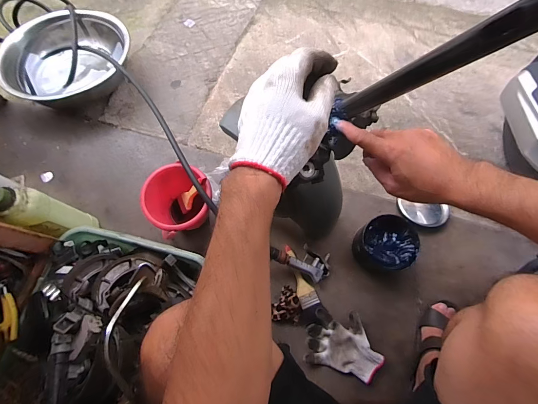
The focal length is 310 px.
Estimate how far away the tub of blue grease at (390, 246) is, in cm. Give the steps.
Opposite edges: (351, 243), (420, 243)
Actual size ≈ 15.8 cm
Apparent size = 420 - 351 = 69 px
Distance from the camera = focal length * actual size / apparent size = 310 * 15.8 / 69 = 71.0 cm
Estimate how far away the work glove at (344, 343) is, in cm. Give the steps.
Opposite edges: (304, 358), (384, 358)
Actual size ≈ 17.3 cm
Apparent size = 384 - 304 = 80 px
Distance from the camera = focal length * actual size / apparent size = 310 * 17.3 / 80 = 67.0 cm
